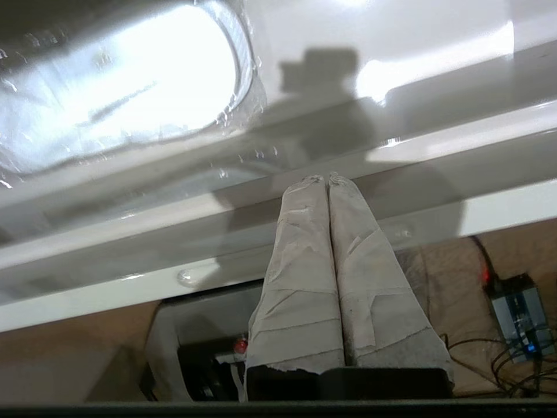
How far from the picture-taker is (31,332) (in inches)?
44.34

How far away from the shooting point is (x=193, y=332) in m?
0.686

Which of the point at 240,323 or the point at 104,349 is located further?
the point at 104,349

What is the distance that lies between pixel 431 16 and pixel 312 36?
3.72 inches

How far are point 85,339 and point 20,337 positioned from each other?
216 millimetres

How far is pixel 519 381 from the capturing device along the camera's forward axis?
34.00 inches

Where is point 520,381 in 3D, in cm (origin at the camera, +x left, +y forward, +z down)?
(-58.1, 86.4, 41.4)

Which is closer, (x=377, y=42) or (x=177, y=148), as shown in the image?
(x=377, y=42)

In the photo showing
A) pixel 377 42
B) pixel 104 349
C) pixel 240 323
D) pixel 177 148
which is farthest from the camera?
pixel 104 349

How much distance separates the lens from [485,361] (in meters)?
0.871

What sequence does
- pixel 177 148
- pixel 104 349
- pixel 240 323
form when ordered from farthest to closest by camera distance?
pixel 104 349, pixel 240 323, pixel 177 148

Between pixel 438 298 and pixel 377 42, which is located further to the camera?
pixel 438 298

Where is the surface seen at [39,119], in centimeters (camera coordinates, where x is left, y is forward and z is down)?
(22.0, 35.0, -8.2)

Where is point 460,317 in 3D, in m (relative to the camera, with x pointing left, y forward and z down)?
(-0.438, 0.873, 0.260)

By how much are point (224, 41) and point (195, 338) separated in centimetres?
55.0

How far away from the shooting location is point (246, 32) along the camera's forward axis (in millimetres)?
306

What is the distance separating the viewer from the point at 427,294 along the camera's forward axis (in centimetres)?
86.2

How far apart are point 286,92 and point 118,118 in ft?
0.500

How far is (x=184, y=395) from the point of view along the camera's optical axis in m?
0.765

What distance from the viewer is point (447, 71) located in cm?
28.5

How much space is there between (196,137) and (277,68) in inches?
3.73

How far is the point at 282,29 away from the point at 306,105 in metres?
0.063

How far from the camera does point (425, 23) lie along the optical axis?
28.2 cm
